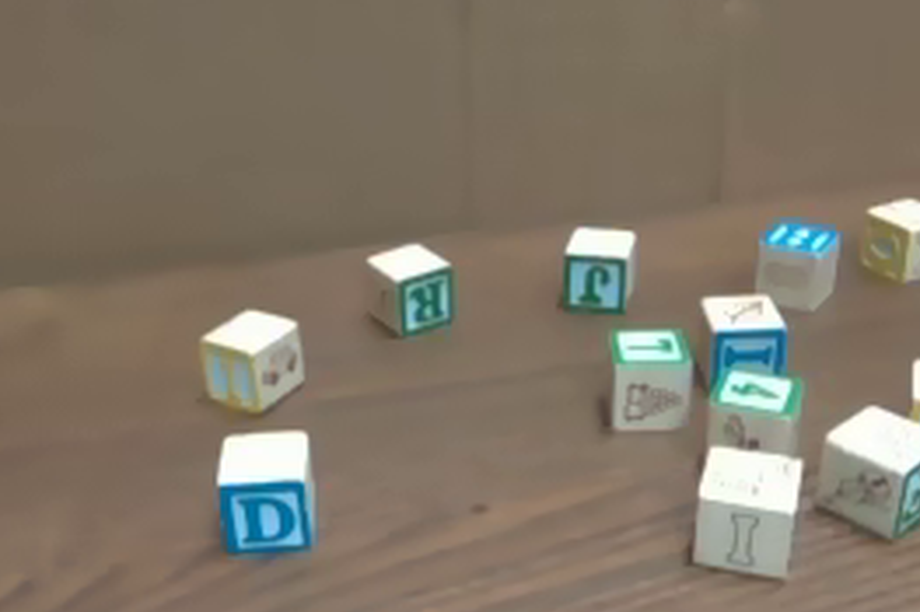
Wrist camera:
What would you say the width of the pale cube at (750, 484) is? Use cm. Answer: 2.9
